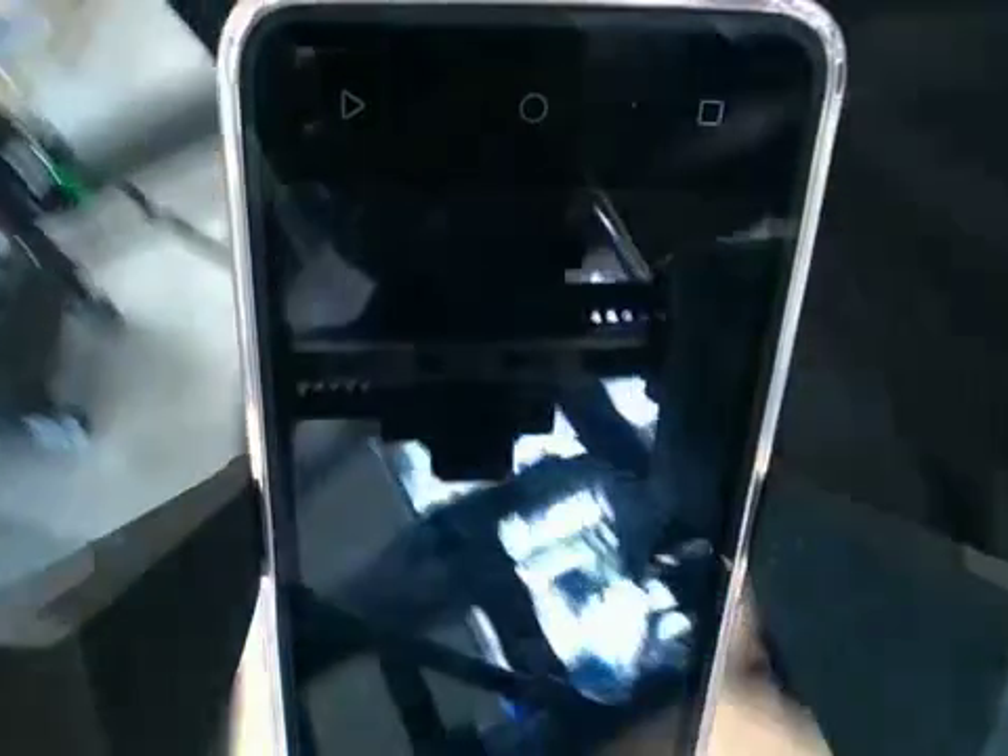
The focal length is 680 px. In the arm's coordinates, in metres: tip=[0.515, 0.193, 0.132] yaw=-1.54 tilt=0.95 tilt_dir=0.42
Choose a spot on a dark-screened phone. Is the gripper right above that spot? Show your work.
Dark-screened phone: at (532, 423)
Where the gripper would land: (509, 496)
Offset right in the picture ≈ 0.011 m
Offset up in the picture ≈ 0.003 m
Picture right, in the arm's axes = (cos(yaw), sin(yaw)) = (cos(-1.54), sin(-1.54)) = (0.031, -1.000)
Picture up, in the arm's axes = (-sin(yaw), cos(yaw)) = (1.000, 0.031)
Move = offset right × picture right + offset up × picture up = 0.011 × (0.031, -1.000) + 0.003 × (1.000, 0.031) = (0.003, -0.011) m
New position = tip + move = (0.515, 0.193) + (0.003, -0.011) = (0.518, 0.182) m
Distance to move = √(0.003² + (-0.011)²) = 0.011 m
Lined up (within 0.02 m)? 0.011 < 0.02, so yes
